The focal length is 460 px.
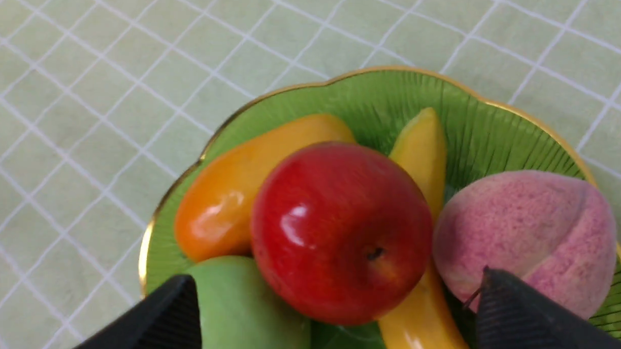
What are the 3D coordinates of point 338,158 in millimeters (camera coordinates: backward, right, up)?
(-193, 12, 7)

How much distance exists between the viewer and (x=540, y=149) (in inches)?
9.86

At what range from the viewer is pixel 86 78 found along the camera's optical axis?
38.4cm

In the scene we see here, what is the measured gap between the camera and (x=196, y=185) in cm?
26.4

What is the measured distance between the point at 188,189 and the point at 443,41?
0.206 metres

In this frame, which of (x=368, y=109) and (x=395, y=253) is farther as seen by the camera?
(x=368, y=109)

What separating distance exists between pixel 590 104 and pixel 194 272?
0.858ft

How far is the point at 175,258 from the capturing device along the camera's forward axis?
0.267 metres

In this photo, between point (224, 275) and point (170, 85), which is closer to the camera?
point (224, 275)

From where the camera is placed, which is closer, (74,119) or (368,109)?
(368,109)

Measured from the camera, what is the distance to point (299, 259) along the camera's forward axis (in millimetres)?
181

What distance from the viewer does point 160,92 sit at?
363 mm

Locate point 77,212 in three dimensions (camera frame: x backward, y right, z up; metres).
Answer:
(-0.334, -0.166, -0.027)

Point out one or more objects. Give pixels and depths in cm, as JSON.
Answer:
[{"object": "peach", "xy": [525, 239], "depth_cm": 19.3}]

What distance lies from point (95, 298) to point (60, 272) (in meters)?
0.035

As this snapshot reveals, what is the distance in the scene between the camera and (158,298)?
100 mm

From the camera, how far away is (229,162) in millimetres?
260

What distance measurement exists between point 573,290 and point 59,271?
30.8cm
